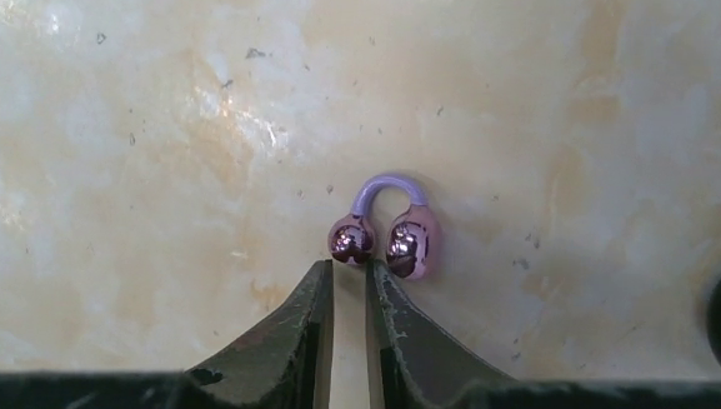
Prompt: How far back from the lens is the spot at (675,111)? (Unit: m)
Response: It's roughly 0.122 m from the lens.

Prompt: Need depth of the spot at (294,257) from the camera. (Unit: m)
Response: The camera is 0.156 m from the spot at (294,257).

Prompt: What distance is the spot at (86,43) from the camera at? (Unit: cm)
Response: Roughly 15.1 cm.

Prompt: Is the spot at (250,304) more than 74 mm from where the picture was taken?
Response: yep

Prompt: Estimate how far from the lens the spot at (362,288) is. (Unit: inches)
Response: That's 6.1 in.

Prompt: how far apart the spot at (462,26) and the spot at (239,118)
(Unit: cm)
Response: Somewhere around 6.3 cm.

